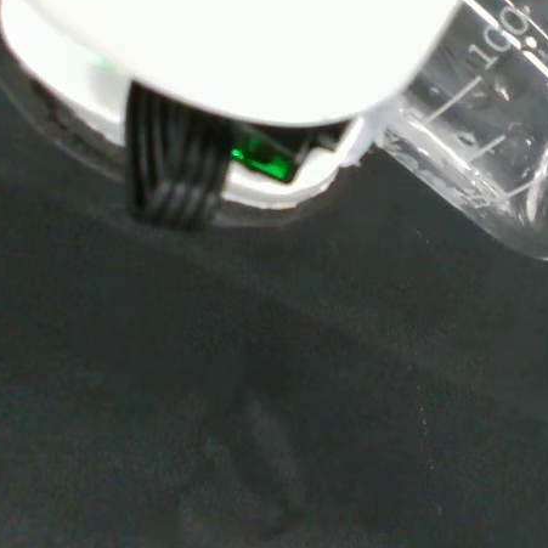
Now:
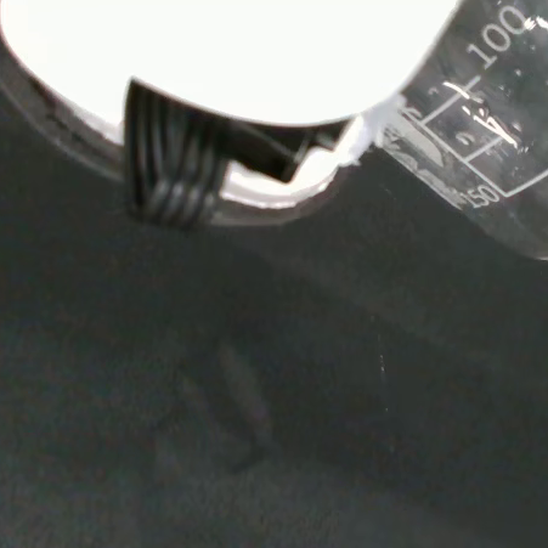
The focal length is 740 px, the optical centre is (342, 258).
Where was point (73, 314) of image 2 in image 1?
[91, 371]
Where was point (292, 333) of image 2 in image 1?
[322, 385]
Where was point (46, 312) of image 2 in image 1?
[64, 370]
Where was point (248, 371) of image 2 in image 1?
[276, 427]
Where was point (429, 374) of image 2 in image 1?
[476, 427]
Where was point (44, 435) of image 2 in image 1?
[62, 500]
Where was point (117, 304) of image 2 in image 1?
[136, 359]
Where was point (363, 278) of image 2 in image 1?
[396, 325]
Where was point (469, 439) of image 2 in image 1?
[528, 499]
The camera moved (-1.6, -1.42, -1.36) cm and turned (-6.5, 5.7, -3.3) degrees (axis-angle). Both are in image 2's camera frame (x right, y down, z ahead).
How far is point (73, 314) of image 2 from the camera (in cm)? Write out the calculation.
Match in image 1: (91, 371)
Lens distortion: small
With the camera's turn undone = (91, 371) rotated by (6.5, -5.7, 3.3) degrees = (5, 272)
Shift in x = 5 - 73 = -68 px
Pixels from centre = 5 - 342 = -337 px
Depth = (focal length * move right - pixels from centre * move ahead) / shift = (740 * (-1.6) - (-337) * (-1.36)) / (-68) = (-1184 - 458.32) / (-68) = -1642.32 / (-68) = 24.2 cm
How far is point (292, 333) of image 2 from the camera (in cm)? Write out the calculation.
Match in image 1: (322, 385)
Lens distortion: small
With the camera's turn undone = (322, 385) rotated by (6.5, -5.7, 3.3) degrees = (244, 297)
Shift in x = 244 - 292 = -48 px
Pixels from centre = 244 - 342 = -98 px
Depth = (focal length * move right - pixels from centre * move ahead) / shift = (740 * (-1.6) - (-98) * (-1.36)) / (-48) = (-1184 - 133.28) / (-48) = -1317.28 / (-48) = 27.4 cm
